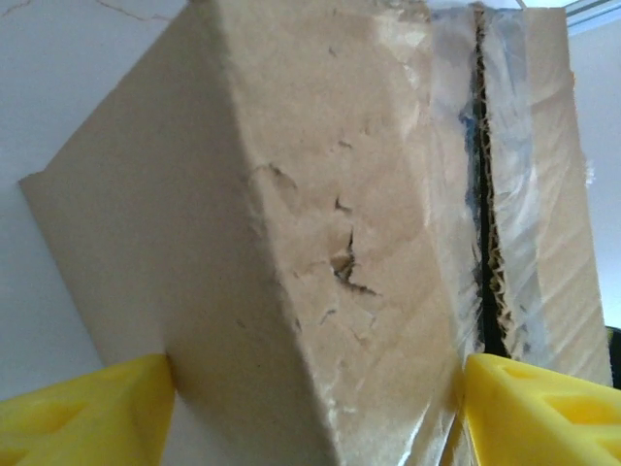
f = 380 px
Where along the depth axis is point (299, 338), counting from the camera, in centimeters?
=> 5.8
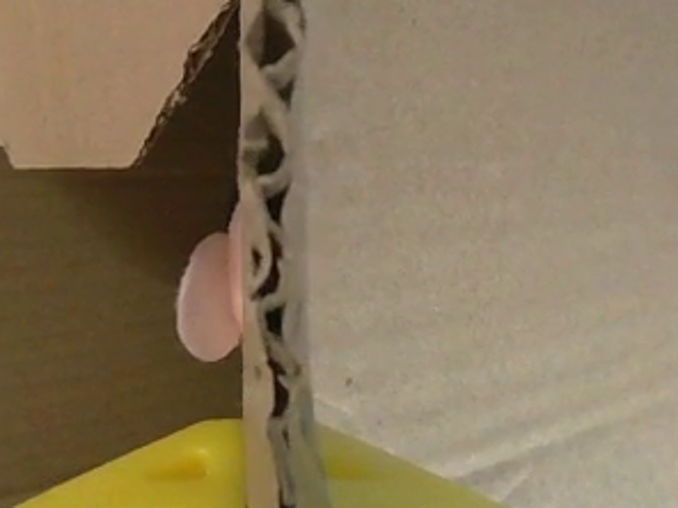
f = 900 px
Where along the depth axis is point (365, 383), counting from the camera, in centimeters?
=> 11.8
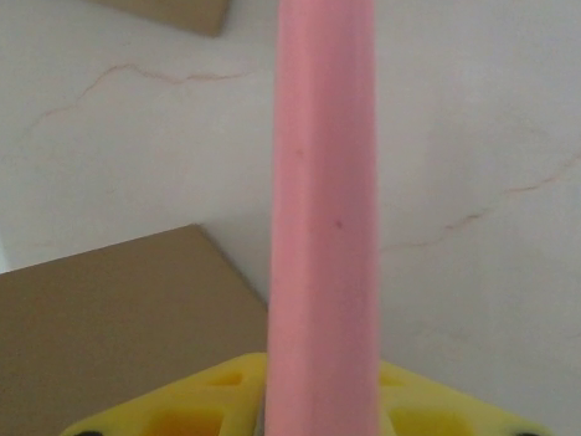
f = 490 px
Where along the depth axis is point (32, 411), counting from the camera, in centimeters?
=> 12.7
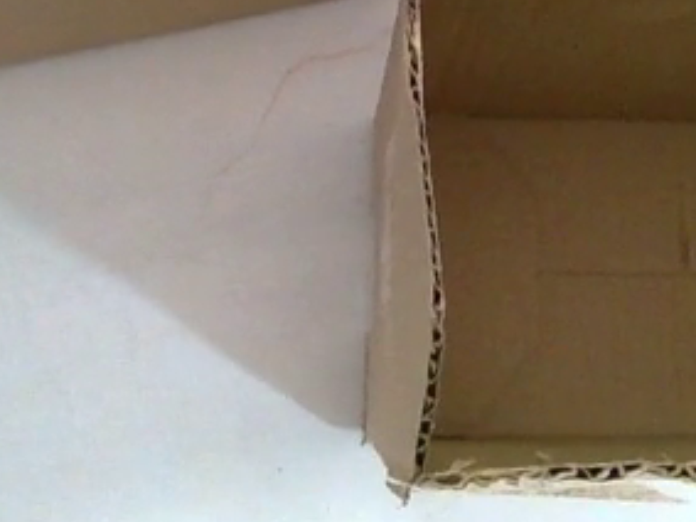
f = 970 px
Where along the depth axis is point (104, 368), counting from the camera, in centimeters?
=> 39.7
